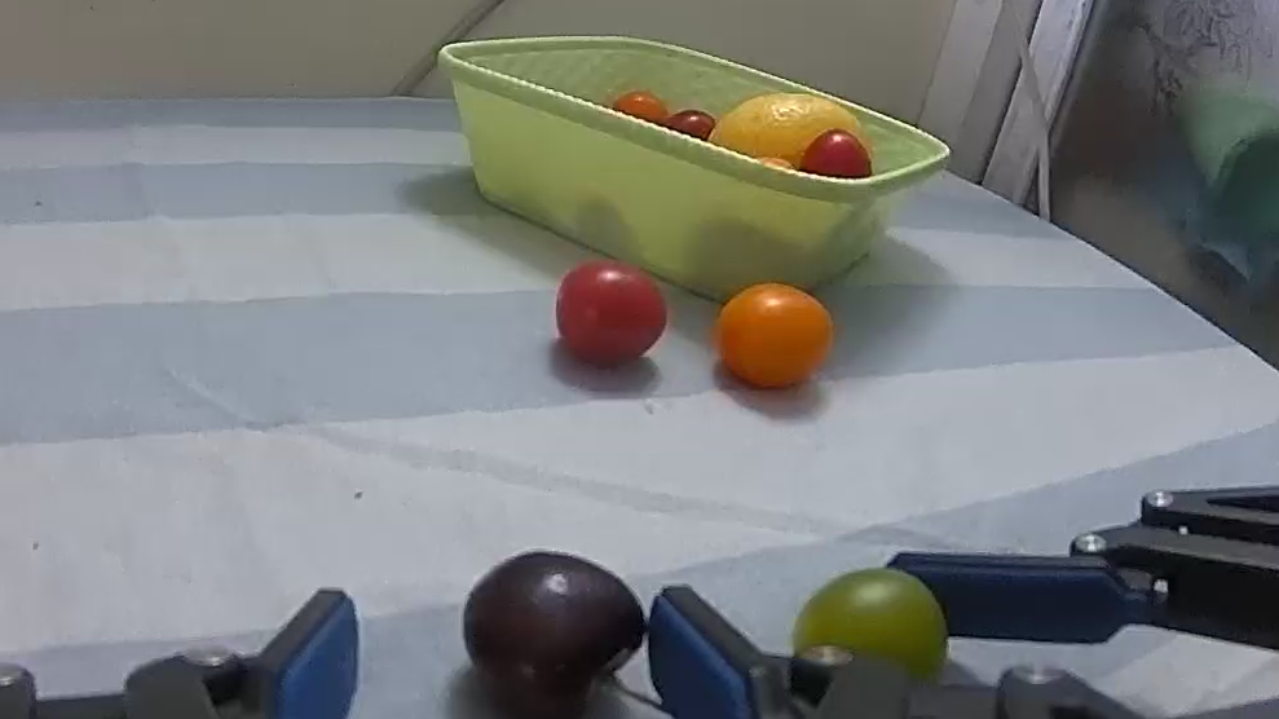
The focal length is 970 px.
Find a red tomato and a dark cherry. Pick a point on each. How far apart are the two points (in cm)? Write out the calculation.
Red tomato: at (612, 308), depth ≈ 25.1 cm
Dark cherry: at (555, 622), depth ≈ 14.8 cm
Offset across the image ≈ 6.1 cm
Depth offset = 25.1 - 14.8 = 10.3 cm
Total distance = √(offset across the image² + depth offset²) = √(6.1² + 10.3²) = 12.0 cm
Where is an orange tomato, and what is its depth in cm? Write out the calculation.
Pixel: (770, 331)
Edge pixels: (721, 311), (821, 360)
Size in the image = √((821 - 721)² + (360 - 311)²) = 111 px
True size ≈ 3.2 cm
Depth = focal length · true size / size in the image = 970 · 3.2 / 111 = 28.0 cm
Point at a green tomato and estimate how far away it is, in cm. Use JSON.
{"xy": [870, 611], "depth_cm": 15.9}
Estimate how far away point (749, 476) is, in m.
0.23
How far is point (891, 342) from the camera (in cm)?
31.3
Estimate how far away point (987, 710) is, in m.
0.09
